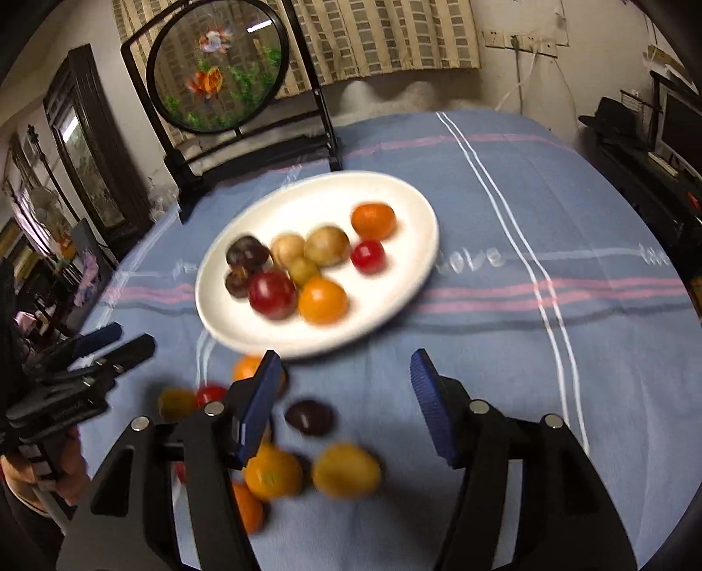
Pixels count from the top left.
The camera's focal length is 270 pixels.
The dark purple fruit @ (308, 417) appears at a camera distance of 16 centimetres.
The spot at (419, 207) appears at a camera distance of 26 centimetres.
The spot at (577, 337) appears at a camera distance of 15 centimetres.
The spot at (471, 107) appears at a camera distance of 82 centimetres.
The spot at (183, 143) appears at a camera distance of 107 centimetres.
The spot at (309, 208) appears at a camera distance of 34 centimetres.
